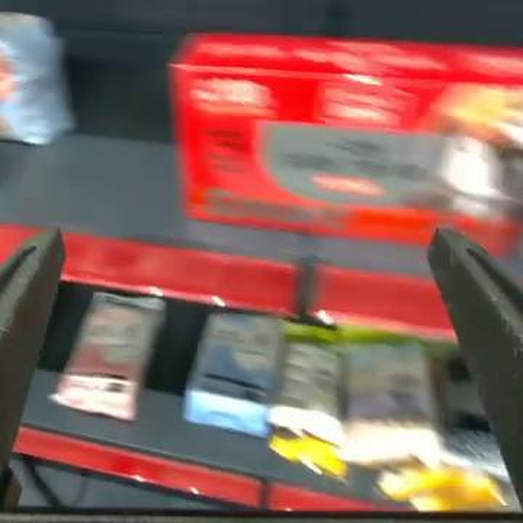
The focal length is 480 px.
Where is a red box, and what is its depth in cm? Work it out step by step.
Position in the image: (362, 138)
Edges: (373, 237), (385, 43)
Span in pixels = √((385 − 373)² + (237 − 43)²) = 194 px
Actual span ≈ 13.0 cm
Depth = focal length × actual span ÷ span in pixels = 480 × 13.0 ÷ 194 = 32.2 cm
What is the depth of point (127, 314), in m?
0.778
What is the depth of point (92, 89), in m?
0.538
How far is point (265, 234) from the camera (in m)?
0.358
